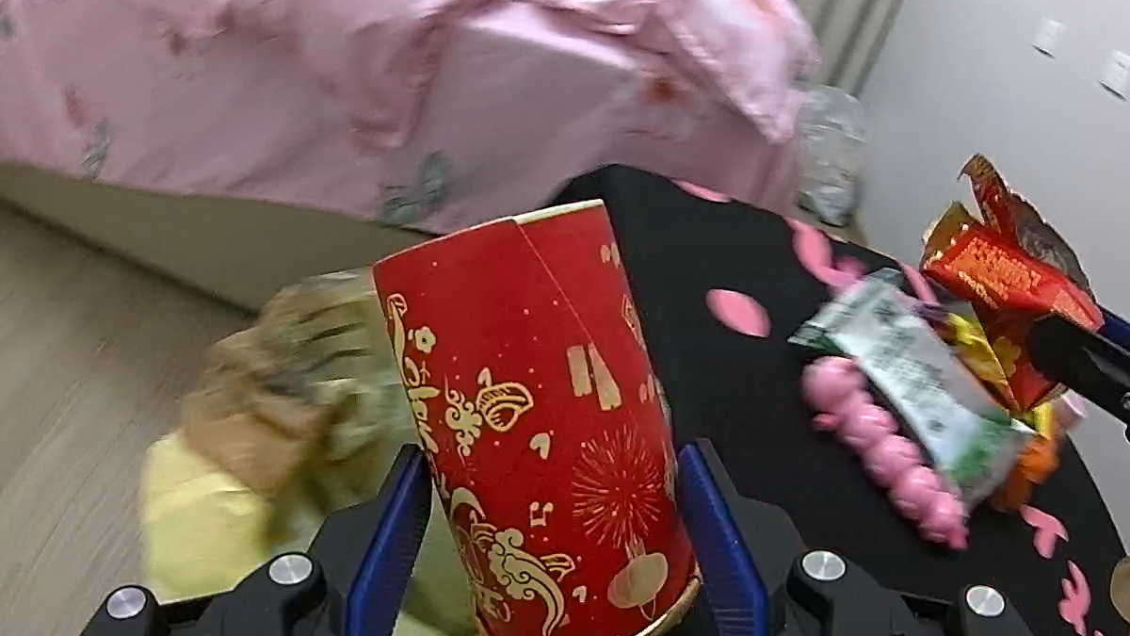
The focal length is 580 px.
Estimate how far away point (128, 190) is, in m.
0.75
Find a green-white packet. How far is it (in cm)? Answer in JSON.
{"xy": [973, 442], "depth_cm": 27.8}
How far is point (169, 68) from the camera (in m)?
0.60
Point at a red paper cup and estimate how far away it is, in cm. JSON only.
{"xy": [528, 378], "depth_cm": 10.0}
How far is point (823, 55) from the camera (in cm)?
197.7
